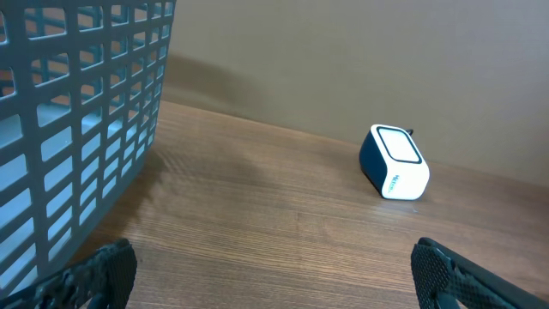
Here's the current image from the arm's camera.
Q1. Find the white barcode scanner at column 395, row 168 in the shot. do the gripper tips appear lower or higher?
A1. Lower

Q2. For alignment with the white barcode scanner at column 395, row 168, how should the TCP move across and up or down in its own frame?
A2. 0.197 meters right; 0.147 meters down

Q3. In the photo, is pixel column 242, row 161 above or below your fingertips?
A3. Above

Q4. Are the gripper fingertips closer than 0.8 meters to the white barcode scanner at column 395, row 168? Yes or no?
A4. Yes

